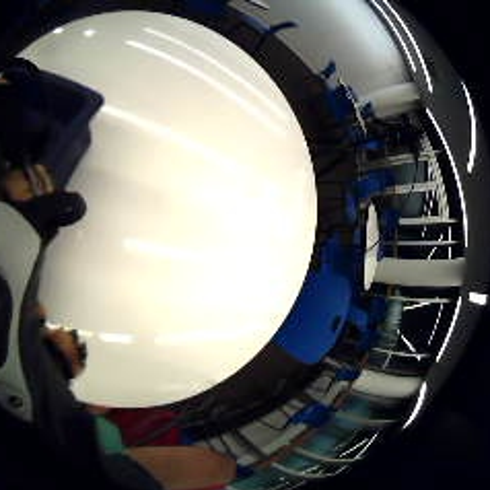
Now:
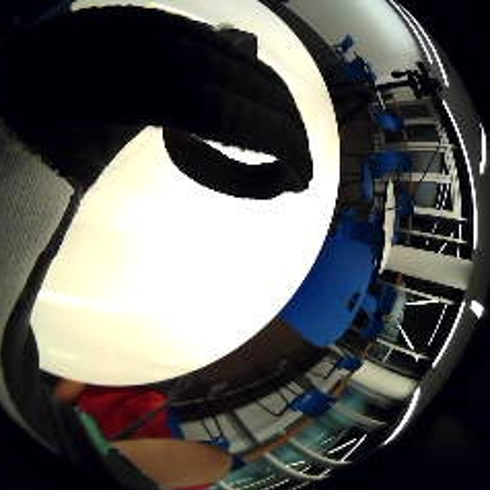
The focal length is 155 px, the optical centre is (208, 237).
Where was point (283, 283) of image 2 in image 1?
[270, 321]
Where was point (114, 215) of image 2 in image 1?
[163, 302]
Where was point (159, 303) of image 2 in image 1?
[189, 347]
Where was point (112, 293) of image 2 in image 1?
[160, 346]
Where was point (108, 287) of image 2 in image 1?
[158, 342]
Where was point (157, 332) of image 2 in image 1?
[187, 365]
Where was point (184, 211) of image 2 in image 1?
[204, 293]
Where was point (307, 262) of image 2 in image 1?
[289, 303]
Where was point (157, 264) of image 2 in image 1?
[189, 325]
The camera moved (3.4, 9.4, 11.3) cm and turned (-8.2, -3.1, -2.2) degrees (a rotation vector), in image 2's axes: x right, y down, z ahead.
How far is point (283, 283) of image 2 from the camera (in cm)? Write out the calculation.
Match in image 1: (270, 321)
Lens distortion: too large to triangulate
Depth ≈ 29.2 cm
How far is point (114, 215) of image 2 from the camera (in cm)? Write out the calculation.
Match in image 1: (163, 302)
Lens distortion: too large to triangulate
Depth ≈ 14.7 cm
